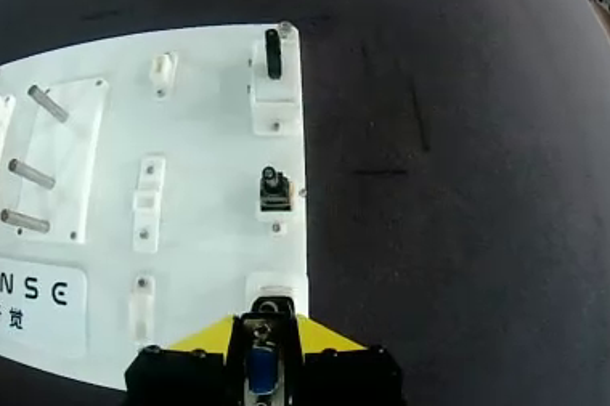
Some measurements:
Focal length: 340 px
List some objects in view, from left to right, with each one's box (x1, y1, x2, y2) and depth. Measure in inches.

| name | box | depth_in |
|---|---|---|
| metal peg | [0, 209, 50, 233] | 5.8 |
| metal peg | [8, 159, 56, 189] | 6.1 |
| white plastic block | [133, 156, 165, 254] | 7.7 |
| white plastic block | [149, 53, 178, 99] | 8.1 |
| white plastic block | [249, 24, 302, 136] | 7.5 |

